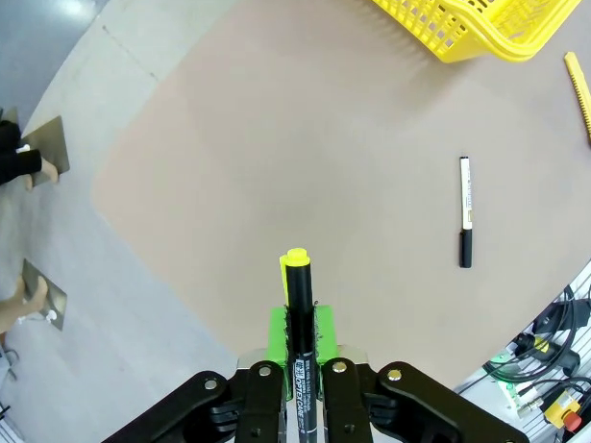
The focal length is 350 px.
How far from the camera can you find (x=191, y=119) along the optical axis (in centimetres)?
41.7

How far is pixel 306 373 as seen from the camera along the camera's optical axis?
0.148 metres

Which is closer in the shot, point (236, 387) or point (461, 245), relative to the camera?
point (236, 387)

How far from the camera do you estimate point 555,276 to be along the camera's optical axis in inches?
15.49

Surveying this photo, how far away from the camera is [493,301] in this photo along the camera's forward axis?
0.411 metres

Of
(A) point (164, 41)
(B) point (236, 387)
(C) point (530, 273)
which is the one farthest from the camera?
(A) point (164, 41)

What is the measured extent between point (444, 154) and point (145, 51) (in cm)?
134.9

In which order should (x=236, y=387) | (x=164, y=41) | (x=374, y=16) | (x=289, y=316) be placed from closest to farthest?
1. (x=236, y=387)
2. (x=289, y=316)
3. (x=374, y=16)
4. (x=164, y=41)

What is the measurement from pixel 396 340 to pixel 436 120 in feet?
0.947

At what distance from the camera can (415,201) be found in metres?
0.402

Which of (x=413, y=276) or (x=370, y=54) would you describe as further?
(x=413, y=276)

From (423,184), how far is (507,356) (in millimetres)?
431

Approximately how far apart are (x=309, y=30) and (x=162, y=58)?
112.9cm

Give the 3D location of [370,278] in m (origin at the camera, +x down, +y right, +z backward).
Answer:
(0.071, 0.094, -0.427)

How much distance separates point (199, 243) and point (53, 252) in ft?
5.075

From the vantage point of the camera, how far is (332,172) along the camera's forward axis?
0.409 m

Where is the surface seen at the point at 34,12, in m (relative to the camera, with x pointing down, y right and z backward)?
(-1.201, -1.481, -1.299)

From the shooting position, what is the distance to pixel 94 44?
1277mm

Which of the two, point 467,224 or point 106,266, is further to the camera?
point 106,266

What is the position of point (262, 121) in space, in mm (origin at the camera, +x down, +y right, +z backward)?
(-121, -39, -407)

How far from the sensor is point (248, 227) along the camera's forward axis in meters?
0.435

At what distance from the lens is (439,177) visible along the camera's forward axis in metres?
0.393

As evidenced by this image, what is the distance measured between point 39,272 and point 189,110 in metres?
1.750
